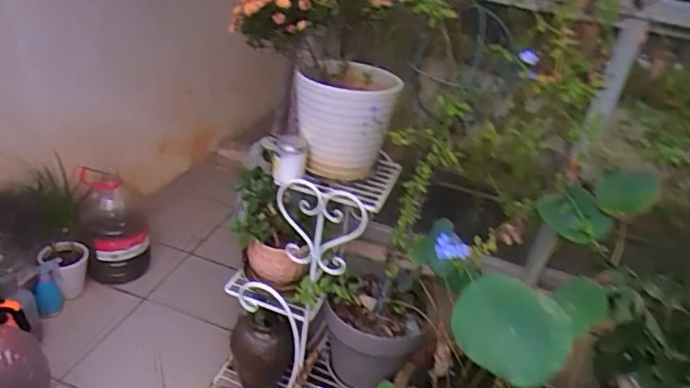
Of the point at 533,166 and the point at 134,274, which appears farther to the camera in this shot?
the point at 134,274

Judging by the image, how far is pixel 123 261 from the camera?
1963 millimetres

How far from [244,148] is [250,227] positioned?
4.413 feet

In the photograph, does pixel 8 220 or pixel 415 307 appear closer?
pixel 415 307

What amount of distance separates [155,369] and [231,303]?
1.125 feet

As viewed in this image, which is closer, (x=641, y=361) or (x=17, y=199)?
(x=641, y=361)

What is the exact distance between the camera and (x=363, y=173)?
1.166m

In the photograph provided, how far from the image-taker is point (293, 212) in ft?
3.952

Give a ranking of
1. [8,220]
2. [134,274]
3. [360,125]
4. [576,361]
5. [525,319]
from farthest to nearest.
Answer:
[134,274] > [8,220] > [576,361] > [360,125] > [525,319]

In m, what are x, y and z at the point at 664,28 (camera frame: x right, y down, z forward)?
(0.633, -0.327, 1.038)

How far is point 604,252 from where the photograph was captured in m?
1.034

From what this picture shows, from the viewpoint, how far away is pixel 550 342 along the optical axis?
2.414 ft

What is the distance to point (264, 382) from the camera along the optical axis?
4.942ft

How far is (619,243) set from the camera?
1119 millimetres

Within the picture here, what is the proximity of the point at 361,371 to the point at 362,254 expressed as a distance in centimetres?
34.5

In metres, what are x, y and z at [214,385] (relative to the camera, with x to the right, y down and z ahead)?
(-0.383, 0.563, 1.539)

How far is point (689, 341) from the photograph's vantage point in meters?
1.098

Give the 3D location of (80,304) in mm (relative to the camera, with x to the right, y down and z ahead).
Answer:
(-918, 382, 1818)

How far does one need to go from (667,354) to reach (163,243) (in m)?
1.763

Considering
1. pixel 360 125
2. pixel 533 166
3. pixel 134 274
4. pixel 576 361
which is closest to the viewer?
pixel 360 125

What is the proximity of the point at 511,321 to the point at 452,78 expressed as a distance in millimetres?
535

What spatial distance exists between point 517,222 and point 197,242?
1.522 m

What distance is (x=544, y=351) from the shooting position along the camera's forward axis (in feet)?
2.429
